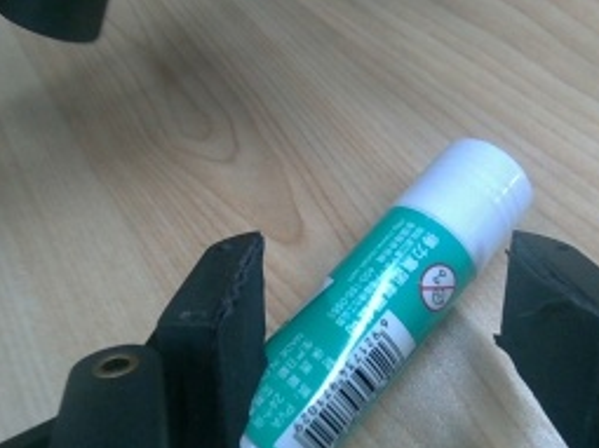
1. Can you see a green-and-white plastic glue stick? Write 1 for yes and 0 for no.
1
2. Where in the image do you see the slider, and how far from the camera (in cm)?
no slider in view
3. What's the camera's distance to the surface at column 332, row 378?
approximately 9.4 cm
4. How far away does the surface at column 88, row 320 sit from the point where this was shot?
approximately 13.4 cm
